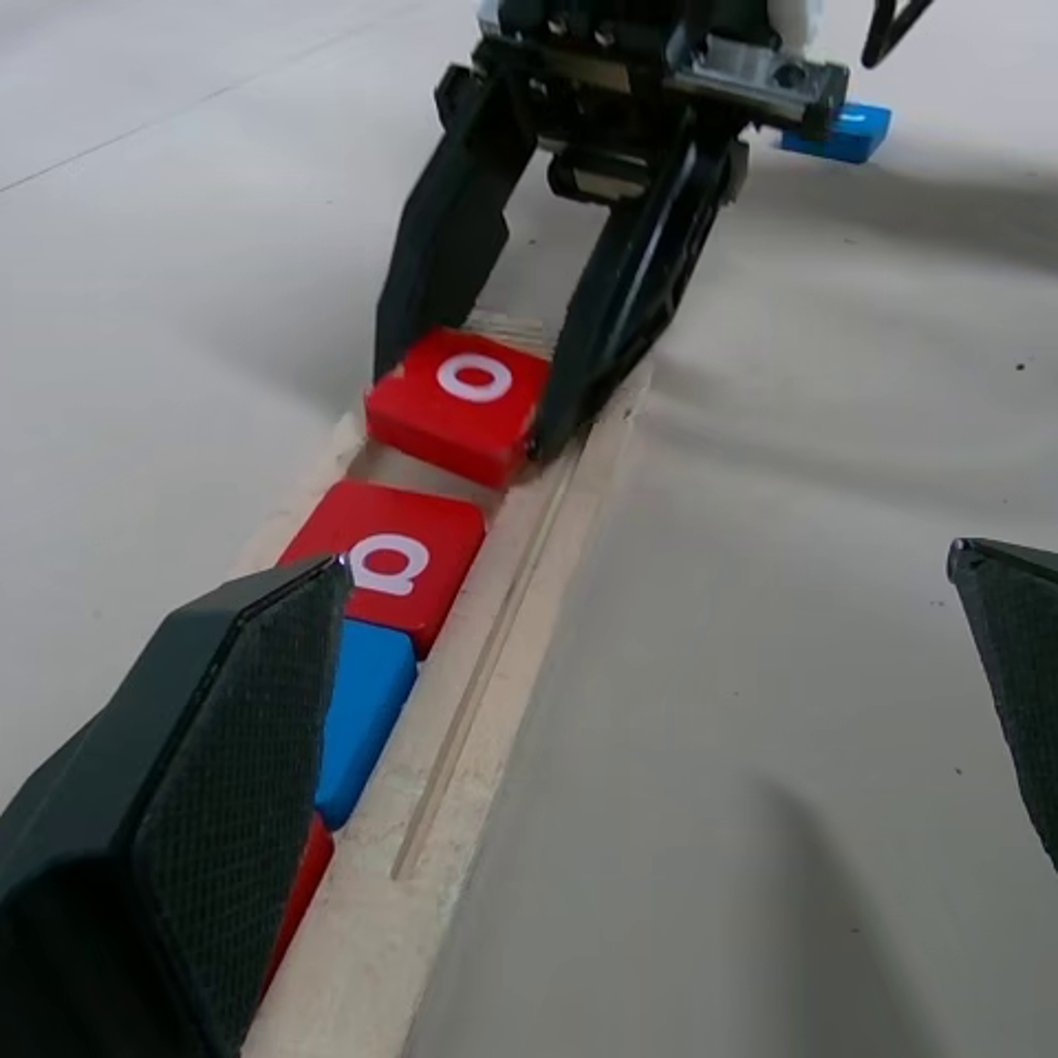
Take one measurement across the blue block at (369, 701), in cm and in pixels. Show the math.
True size: about 3.0 cm
Edge pixels: (349, 817), (383, 628)
Size in pixels = sqrt((383 - 349)^2 + (817 - 628)^2) = 192 px
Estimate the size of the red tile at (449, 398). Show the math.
True size: about 3.0 cm
Edge pixels: (389, 376), (528, 427)
Size in pixels = sqrt((528 - 389)^2 + (427 - 376)^2) = 148 px
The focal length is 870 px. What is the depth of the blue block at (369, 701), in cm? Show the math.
Depth = focal length * true size / size in pixels = 870 * 3.0 / 192 = 13.6 cm
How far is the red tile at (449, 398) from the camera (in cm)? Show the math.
Depth = focal length * true size / size in pixels = 870 * 3.0 / 148 = 17.6 cm
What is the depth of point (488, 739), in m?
0.14
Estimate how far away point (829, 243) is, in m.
0.25
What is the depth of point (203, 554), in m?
0.17
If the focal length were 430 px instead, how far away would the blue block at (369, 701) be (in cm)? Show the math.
Depth = focal length * true size / size in pixels = 430 * 3.0 / 192 = 6.7 cm
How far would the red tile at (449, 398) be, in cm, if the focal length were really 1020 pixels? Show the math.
Depth = focal length * true size / size in pixels = 1020 * 3.0 / 148 = 20.7 cm
